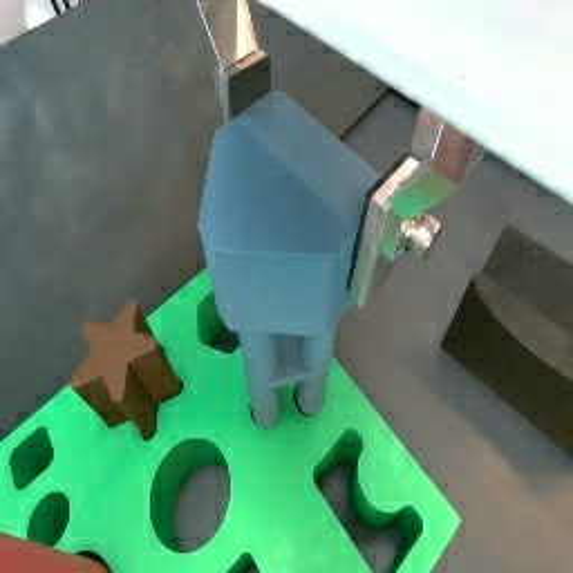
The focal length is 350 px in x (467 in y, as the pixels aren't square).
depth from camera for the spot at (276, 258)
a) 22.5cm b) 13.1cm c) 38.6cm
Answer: b
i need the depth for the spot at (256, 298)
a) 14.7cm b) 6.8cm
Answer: a
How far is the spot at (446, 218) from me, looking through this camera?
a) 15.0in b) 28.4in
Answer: a
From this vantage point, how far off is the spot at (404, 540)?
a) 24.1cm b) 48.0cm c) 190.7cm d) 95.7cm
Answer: a
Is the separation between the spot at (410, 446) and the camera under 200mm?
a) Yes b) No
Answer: b
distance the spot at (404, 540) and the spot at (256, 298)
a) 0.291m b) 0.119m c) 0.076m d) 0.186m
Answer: d
